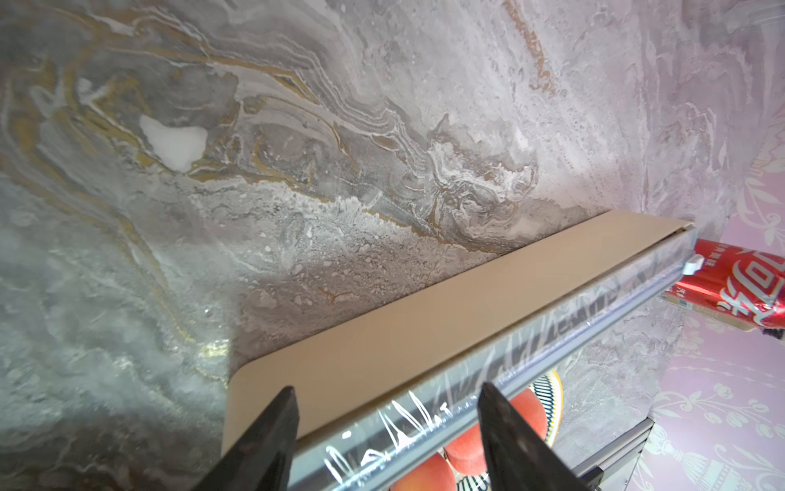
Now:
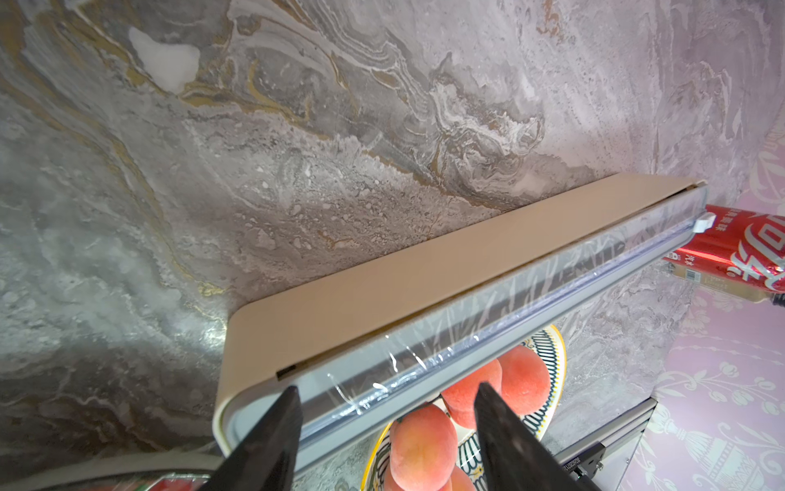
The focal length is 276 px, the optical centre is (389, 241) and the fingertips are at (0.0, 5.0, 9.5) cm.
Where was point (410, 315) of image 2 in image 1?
[411, 380]
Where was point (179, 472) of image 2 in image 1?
out of view
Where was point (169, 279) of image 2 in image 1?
[171, 344]
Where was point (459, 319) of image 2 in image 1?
[457, 380]
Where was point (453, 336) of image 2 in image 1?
[451, 398]
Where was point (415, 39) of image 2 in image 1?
[413, 105]
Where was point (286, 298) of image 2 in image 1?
[288, 353]
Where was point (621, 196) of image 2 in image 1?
[613, 238]
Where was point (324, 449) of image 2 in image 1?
out of view
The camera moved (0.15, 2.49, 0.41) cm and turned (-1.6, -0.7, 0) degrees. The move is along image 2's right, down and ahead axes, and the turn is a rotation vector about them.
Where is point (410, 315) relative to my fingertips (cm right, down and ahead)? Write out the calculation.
In image 1: (411, 380)
Lens distortion: small, but non-square pixels can throw off triangulation
Depth by eye ≈ 12.0 cm
Right of the camera ≈ 0.9 cm
Down from the camera ≈ 3.0 cm
From the fingertips = (right, down, depth) − fingertips = (0.9, 3.0, 12.0) − (0.0, 5.0, 9.5) = (0.9, -2.0, 2.5) cm
Would closing now pinch that exact spot? no
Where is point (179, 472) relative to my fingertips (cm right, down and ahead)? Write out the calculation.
In image 1: out of view, so can't triangulate
Depth by eye ≈ 11.3 cm
Right of the camera ≈ -8.6 cm
Down from the camera ≈ 8.9 cm
From the fingertips = (right, down, depth) − fingertips = (-8.6, 8.9, 11.3) − (0.0, 5.0, 9.5) = (-8.6, 3.9, 1.8) cm
Would closing now pinch that exact spot? no
